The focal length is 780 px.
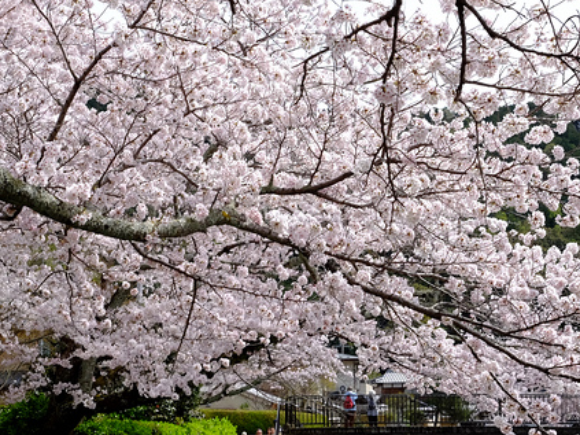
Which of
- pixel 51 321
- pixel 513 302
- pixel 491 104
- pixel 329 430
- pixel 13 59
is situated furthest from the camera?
pixel 329 430

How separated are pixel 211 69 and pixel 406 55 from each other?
10.9ft

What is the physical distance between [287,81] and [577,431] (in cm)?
1891

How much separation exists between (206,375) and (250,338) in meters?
3.41

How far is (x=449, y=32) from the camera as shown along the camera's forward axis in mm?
6230

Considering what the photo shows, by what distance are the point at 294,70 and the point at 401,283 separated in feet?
11.6

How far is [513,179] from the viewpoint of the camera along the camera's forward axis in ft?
24.4

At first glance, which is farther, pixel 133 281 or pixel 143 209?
pixel 133 281

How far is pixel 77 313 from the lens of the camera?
429 inches

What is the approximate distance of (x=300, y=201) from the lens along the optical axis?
10682mm

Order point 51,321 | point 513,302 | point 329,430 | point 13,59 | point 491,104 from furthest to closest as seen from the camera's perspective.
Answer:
1. point 329,430
2. point 51,321
3. point 13,59
4. point 513,302
5. point 491,104

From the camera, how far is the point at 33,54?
31.9ft

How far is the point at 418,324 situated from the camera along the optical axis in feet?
28.5

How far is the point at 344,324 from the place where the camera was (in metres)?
12.4

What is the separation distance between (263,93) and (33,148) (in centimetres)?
279

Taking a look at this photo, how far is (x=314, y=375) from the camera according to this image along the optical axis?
19321mm

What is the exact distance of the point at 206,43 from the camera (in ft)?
25.5

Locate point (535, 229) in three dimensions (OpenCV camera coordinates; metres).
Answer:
(2.82, 0.14, 9.06)

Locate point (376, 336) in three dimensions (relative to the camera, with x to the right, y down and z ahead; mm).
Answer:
(1595, 2204, 14519)

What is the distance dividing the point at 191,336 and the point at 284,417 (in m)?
19.9

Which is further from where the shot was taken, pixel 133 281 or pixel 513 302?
pixel 133 281

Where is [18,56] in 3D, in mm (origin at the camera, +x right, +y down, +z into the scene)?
(-3290, -1944, 9471)

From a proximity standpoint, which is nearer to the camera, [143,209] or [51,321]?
[143,209]
